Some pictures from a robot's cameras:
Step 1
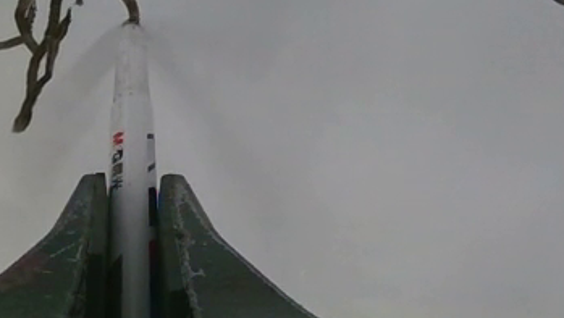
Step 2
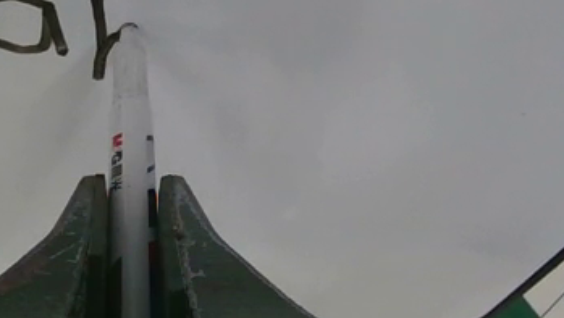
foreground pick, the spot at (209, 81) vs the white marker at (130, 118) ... white marker at (130, 118)
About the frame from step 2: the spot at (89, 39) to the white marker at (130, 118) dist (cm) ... 4
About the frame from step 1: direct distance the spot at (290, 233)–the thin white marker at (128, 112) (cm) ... 11
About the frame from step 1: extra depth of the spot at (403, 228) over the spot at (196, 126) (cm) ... 5
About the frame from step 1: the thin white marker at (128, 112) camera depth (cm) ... 15
